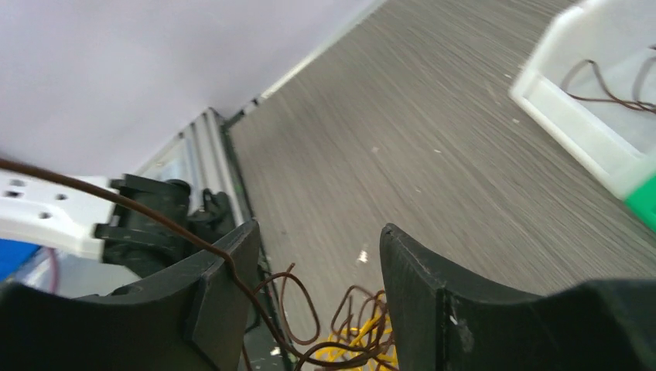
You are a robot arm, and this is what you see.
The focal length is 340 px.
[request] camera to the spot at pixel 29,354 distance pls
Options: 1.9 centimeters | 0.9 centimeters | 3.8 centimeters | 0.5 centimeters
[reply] 3.8 centimeters
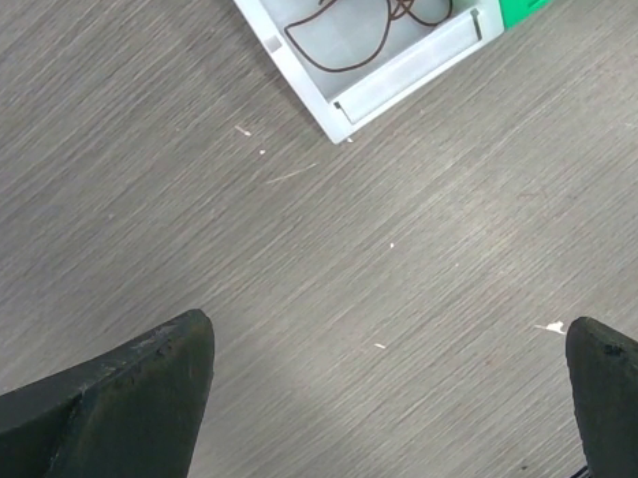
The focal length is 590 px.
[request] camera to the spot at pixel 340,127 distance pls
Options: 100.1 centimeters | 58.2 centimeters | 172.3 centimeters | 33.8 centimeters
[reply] 33.8 centimeters
